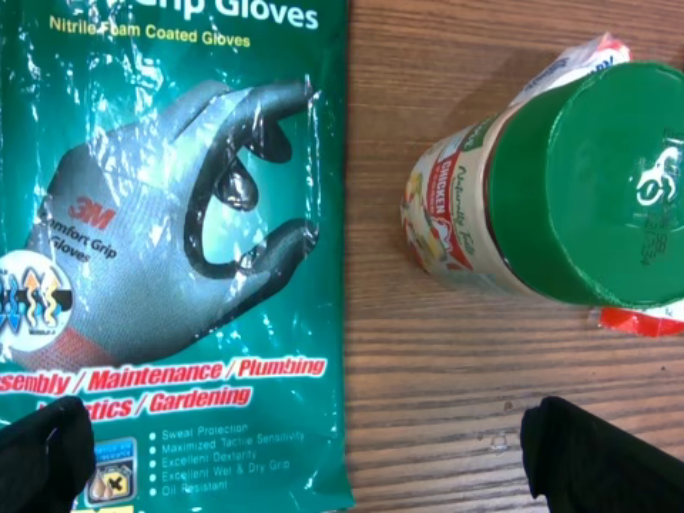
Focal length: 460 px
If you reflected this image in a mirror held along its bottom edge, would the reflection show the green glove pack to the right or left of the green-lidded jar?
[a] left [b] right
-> [a]
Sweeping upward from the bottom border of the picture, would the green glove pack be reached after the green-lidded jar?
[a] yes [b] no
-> [a]
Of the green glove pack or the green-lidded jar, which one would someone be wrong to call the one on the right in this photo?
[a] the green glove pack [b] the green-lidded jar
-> [a]
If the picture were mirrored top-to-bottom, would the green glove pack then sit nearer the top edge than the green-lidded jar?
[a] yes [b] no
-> [b]
